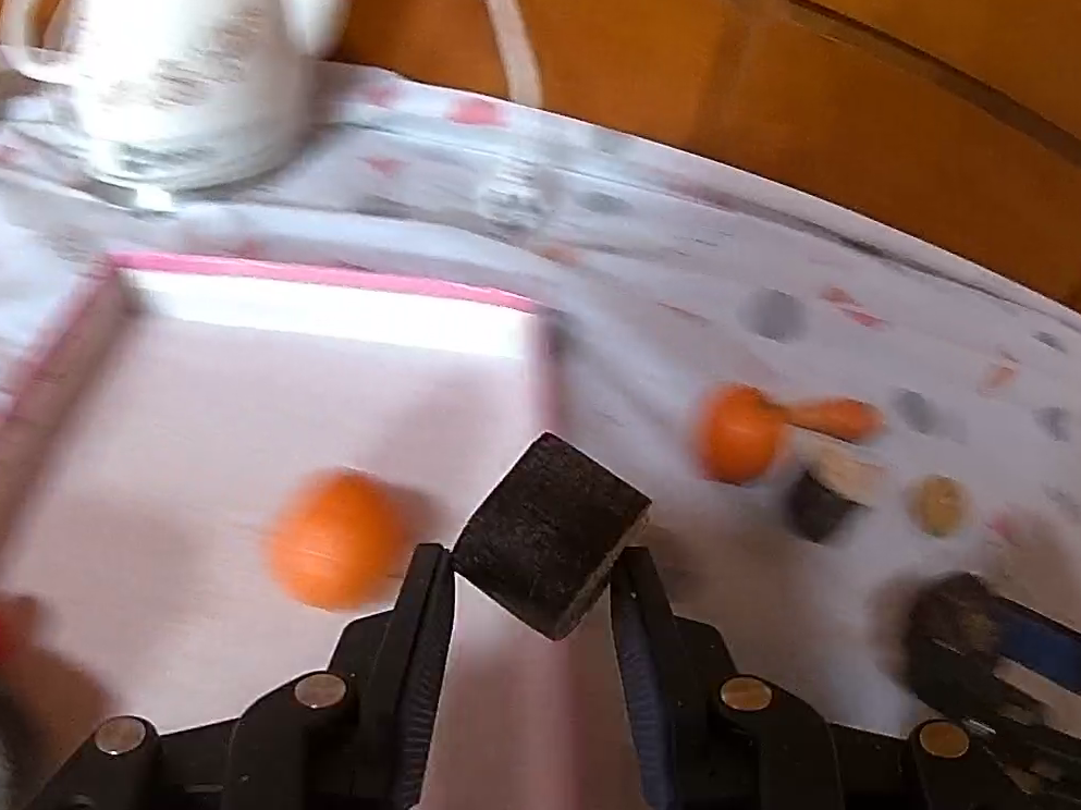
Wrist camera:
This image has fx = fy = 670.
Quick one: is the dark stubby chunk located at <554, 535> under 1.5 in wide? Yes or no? Yes
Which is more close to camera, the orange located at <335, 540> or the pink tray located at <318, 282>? orange
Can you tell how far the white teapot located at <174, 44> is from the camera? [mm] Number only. 279
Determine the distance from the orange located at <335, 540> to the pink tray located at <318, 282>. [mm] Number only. 132
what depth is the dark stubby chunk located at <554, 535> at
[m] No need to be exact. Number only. 0.11
